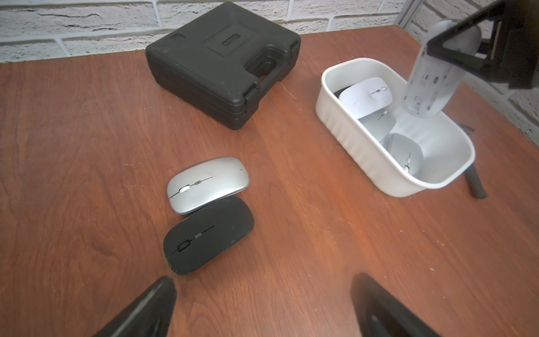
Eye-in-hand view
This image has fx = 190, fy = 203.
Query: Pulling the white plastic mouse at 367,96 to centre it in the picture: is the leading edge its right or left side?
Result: left
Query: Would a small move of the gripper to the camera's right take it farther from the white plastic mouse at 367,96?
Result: no
